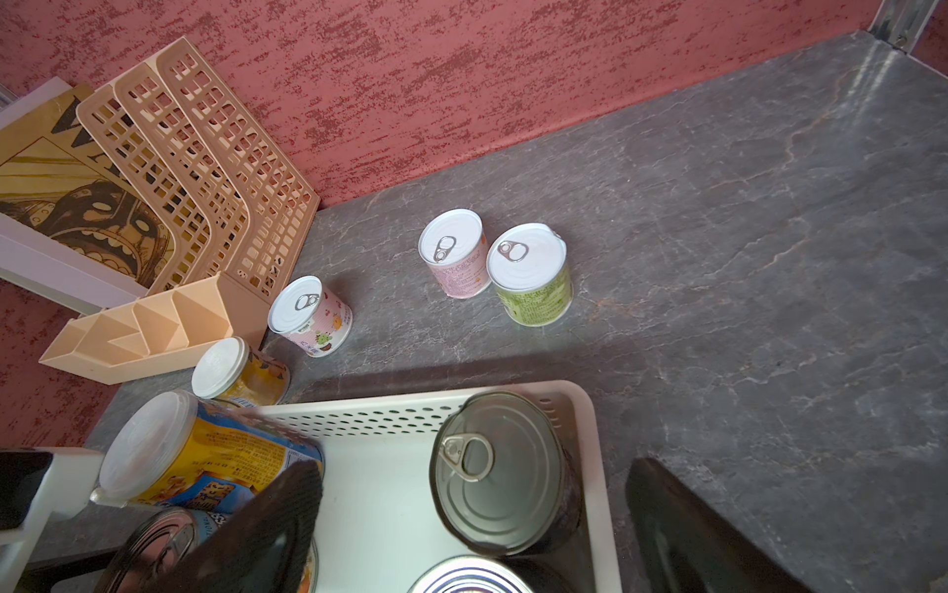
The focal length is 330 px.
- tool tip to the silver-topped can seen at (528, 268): 22.8 cm
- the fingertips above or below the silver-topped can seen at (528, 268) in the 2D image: below
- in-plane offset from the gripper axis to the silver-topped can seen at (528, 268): right: 5.3 cm; down: 3.1 cm
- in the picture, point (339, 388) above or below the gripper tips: above
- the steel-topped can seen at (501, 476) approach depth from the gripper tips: 5.2 cm
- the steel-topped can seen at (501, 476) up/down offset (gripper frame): down: 7.1 cm
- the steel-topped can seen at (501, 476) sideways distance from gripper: right: 1.7 cm
